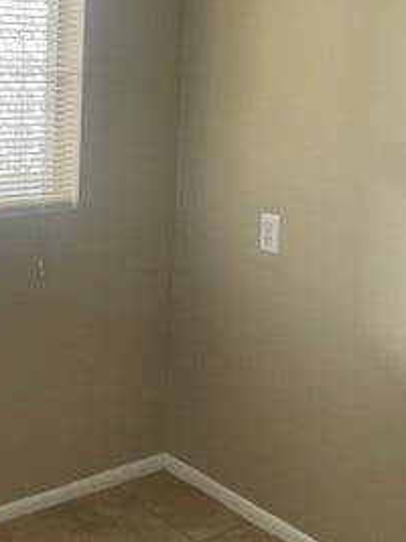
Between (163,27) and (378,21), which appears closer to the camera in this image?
(378,21)

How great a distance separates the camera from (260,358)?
3163 mm

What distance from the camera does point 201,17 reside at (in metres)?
3.11

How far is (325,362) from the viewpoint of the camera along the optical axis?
9.74ft

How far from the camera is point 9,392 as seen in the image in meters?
3.05

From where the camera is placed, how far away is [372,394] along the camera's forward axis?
286 cm

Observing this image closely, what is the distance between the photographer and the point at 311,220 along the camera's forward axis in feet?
9.59

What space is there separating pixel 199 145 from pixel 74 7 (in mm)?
624

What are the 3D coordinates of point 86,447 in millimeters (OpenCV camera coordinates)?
(-390, 580, 3320)

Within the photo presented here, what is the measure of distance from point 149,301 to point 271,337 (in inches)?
18.5

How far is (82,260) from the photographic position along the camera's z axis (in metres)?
3.12

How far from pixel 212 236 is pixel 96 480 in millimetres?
910

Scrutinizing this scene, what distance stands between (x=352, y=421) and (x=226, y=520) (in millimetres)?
615

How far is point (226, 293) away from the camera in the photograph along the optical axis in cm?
323

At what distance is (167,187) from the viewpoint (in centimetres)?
329

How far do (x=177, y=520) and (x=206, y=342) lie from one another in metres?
0.57

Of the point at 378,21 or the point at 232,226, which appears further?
the point at 232,226

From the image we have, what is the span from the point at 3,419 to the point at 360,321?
3.68 ft

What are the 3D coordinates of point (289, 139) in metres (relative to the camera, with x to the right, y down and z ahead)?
(0.26, -0.39, 2.93)

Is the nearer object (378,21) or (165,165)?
(378,21)

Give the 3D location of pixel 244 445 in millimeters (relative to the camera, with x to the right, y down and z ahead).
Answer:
(128, 554, 3268)
